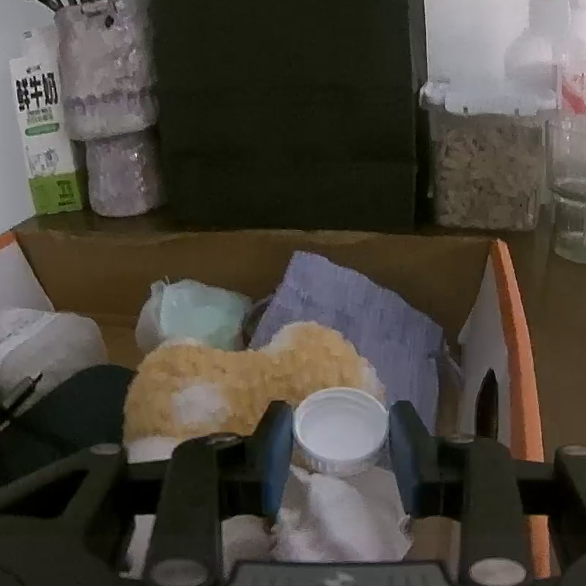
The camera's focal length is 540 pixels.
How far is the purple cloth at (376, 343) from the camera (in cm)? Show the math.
Real span ≈ 9.0 cm
Edges: (273, 294), (437, 372)
Span in pixels = √((437 − 273)² + (372 − 294)²) = 182 px
Depth = focal length × real span ÷ span in pixels = 540 × 9.0 ÷ 182 = 26.7 cm
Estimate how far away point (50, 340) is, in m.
0.260
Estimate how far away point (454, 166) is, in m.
0.461
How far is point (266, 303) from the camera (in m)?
0.267
